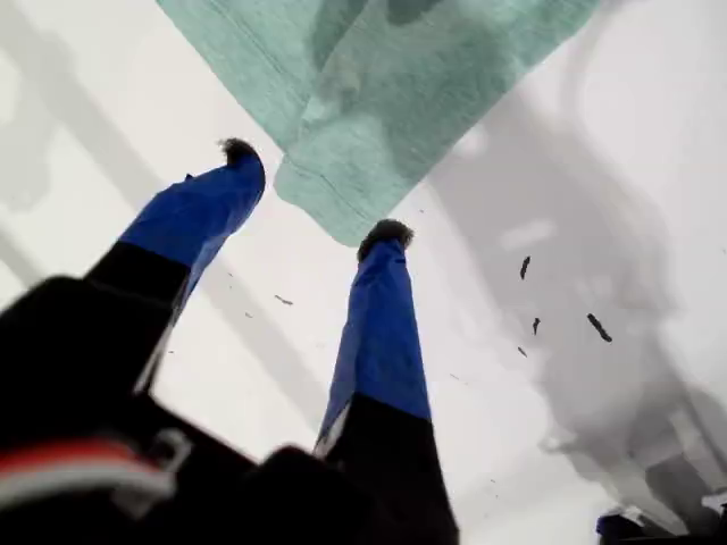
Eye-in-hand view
Question: depth of point [98, 185]
Answer: 314 mm

Question: Please report the distance between the lens and point [545, 519].
Answer: 324 mm

Question: Of point [343, 203] and point [588, 158], which has the smaller depth?
Answer: point [588, 158]

